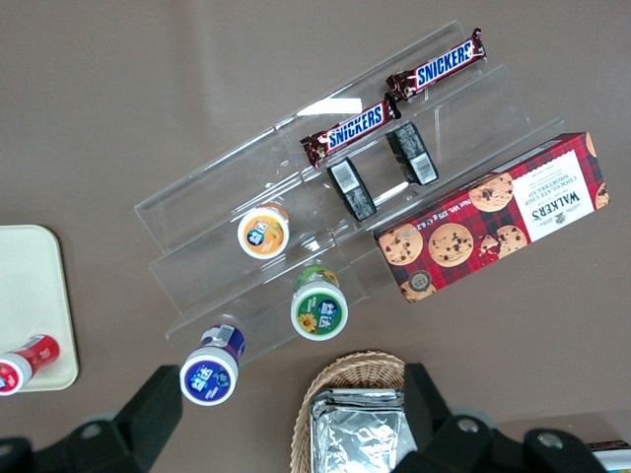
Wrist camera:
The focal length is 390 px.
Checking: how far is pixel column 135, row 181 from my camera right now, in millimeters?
565 millimeters.
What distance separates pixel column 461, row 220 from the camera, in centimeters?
40.7 centimeters.
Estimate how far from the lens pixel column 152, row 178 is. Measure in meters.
0.563 meters.
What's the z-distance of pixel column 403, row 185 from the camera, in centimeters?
57.5 centimeters.
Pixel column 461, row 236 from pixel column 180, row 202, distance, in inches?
15.3 inches.
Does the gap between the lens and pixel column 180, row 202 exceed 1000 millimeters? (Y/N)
N.
